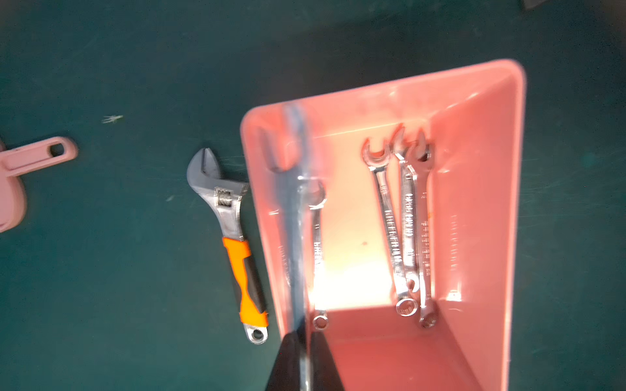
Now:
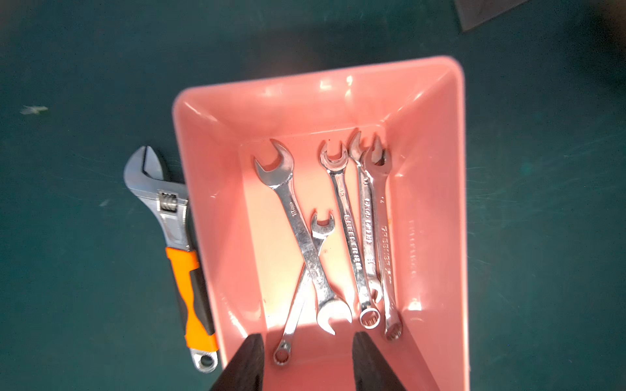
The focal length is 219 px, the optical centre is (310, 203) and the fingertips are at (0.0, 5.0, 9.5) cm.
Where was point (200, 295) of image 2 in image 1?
[253, 279]
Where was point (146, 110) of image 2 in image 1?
[203, 114]
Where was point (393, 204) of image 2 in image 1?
[435, 199]
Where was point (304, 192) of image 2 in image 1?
[345, 188]
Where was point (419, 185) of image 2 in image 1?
[465, 181]
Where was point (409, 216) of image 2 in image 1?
[452, 211]
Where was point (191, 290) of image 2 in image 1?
[244, 274]
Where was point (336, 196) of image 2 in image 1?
[378, 193]
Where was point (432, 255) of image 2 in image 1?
[476, 253]
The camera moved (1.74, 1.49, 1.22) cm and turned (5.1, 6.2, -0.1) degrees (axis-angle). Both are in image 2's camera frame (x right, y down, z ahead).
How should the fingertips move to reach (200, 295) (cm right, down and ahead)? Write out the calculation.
In image 1: (253, 279)
Lens distortion: small
With the camera's turn undone = (253, 279) rotated by (-5.1, -6.2, 0.1) degrees = (224, 305)
Disparity in x = 224 - 200 = 24 px
Pixels from centre = 224 - 310 = -86 px
Depth = (focal length · move right - pixels from centre · move ahead) / disparity = (219 · 1.74 - (-86) · 1.22) / 24 = (381.06 - (-104.92)) / 24 = 485.98 / 24 = 20.2 cm
Right of the camera ≈ -10.1 cm
Down from the camera ≈ 7.9 cm
Offset = (right, down, depth) - fingertips = (-10.1, 7.9, 20.2) - (0.0, 5.0, 9.5) = (-10.1, 2.9, 10.7) cm
Between the fingers? no
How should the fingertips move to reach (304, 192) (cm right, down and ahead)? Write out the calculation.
In image 1: (345, 188)
Lens distortion: small
With the camera's turn undone = (345, 188) rotated by (-5.1, -6.2, 0.1) degrees = (321, 208)
Disparity in x = 321 - 304 = 17 px
Pixels from centre = 321 - 310 = 11 px
Depth = (focal length · move right - pixels from centre · move ahead) / disparity = (219 · 1.74 - 11 · 1.22) / 17 = (381.06 - 13.42) / 17 = 367.64 / 17 = 21.6 cm
Right of the camera = (x - centre x) · depth / focal length = (304 - 310) · 21.6 / 219 = -0.6 cm
Down from the camera = (y - centre y) · depth / focal length = (192 - 203) · 21.6 / 219 = -1.1 cm
Offset = (right, down, depth) - fingertips = (-0.6, -1.1, 21.6) - (0.0, 5.0, 9.5) = (-0.6, -6.1, 12.1) cm
Between the fingers? no
